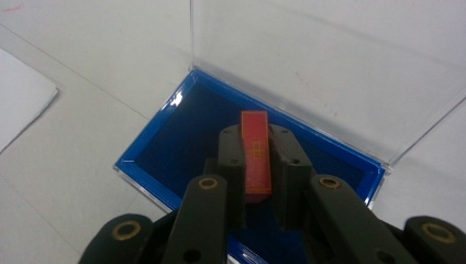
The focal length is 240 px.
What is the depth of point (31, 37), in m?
0.225
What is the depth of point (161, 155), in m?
0.146
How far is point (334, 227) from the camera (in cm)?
5.4
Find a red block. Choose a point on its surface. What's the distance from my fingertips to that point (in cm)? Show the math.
Where the fingertips would meet: at (251, 145), depth ≈ 11.2 cm
Red block: at (254, 123), depth ≈ 9.9 cm
Forward = object depth - fingertip depth = 9.9 - 11.2 = -1.3 cm
Right of the fingertips ≈ 0.0 cm
Down from the fingertips ≈ -1.0 cm
Distance = sqrt(forward^2 + right^2 + down^2) = sqrt((-1.3)^2 + 0.0^2 + (-1.0)^2) = 1.6 cm
